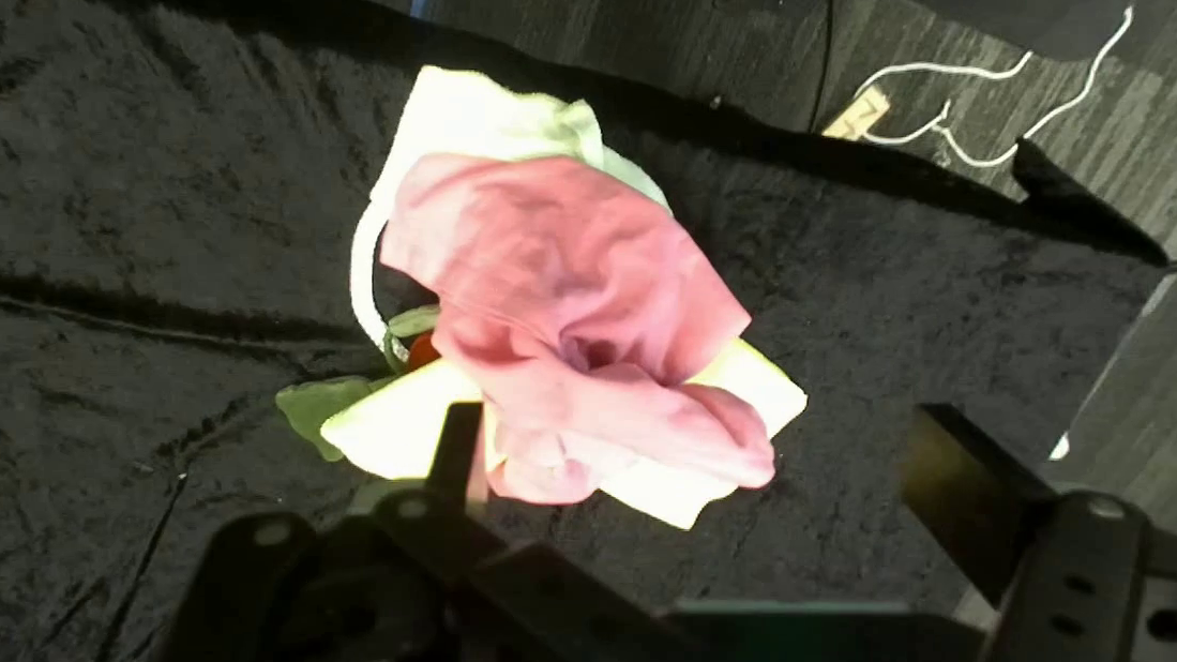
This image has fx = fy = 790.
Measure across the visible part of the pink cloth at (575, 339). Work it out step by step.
Physical size ≈ 19.4 cm
Edges: (560, 158), (588, 494)
Apparent size = sqrt((588 - 560)^2 + (494 - 158)^2) = 337 px
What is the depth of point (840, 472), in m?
0.605
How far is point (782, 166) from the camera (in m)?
0.504
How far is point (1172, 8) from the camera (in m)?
1.300
